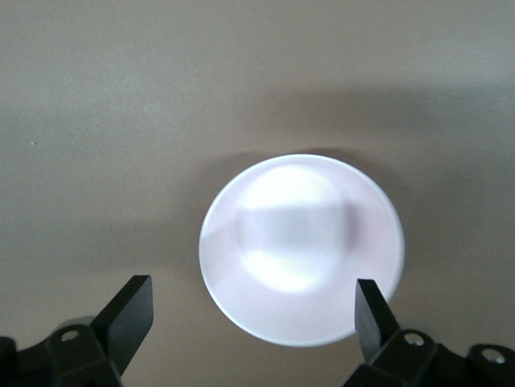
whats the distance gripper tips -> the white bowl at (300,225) It measures 0.090 meters.
